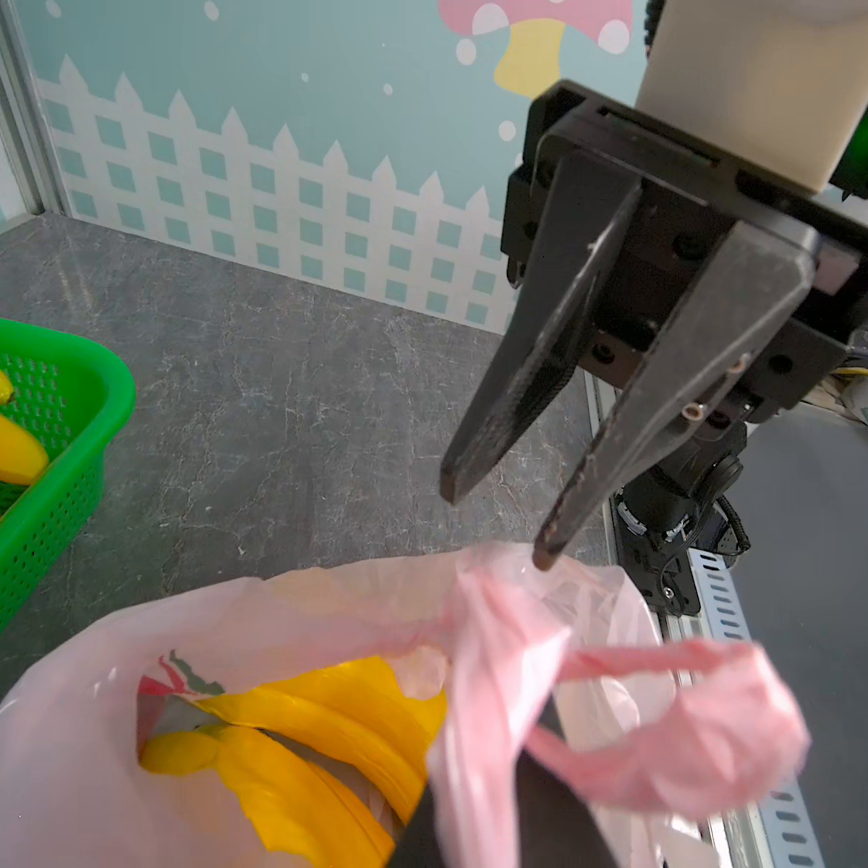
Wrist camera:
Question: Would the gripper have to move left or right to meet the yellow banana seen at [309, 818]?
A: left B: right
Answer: A

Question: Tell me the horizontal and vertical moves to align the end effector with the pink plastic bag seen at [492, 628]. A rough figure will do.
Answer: 0.00 m left, then 0.02 m up.

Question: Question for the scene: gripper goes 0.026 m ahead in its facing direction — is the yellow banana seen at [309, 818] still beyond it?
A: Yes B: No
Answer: A

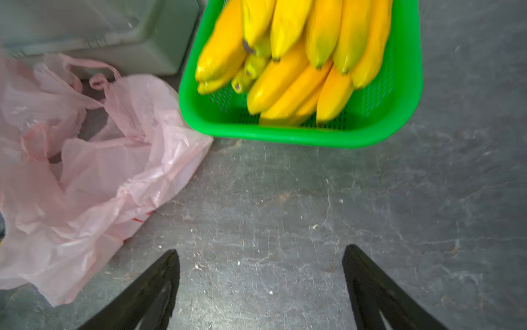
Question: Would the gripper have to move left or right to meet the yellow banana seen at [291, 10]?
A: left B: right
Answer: B

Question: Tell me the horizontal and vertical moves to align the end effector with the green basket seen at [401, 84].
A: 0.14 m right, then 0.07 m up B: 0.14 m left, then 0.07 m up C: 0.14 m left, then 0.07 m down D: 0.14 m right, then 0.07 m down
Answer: A

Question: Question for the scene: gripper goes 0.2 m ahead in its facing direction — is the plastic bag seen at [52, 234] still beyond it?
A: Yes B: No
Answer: B

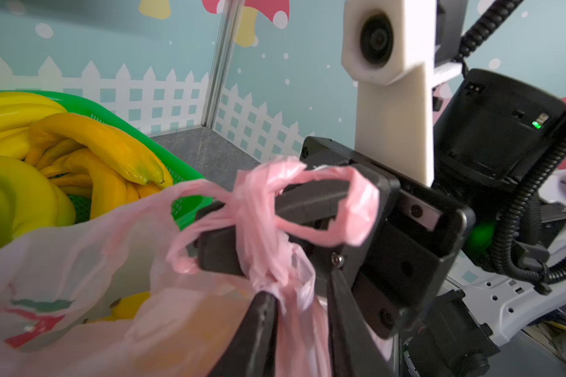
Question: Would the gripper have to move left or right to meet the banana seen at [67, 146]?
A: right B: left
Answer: B

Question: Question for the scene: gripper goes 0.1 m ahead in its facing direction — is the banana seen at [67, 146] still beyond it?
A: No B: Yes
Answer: B

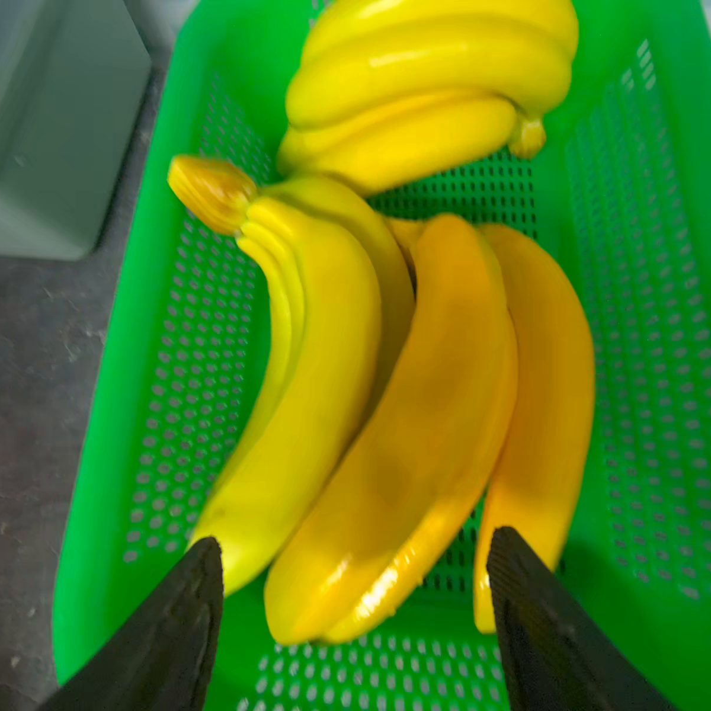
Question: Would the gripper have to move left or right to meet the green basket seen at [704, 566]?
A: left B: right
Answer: B

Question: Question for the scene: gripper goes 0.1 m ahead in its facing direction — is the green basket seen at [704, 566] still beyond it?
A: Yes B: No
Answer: B

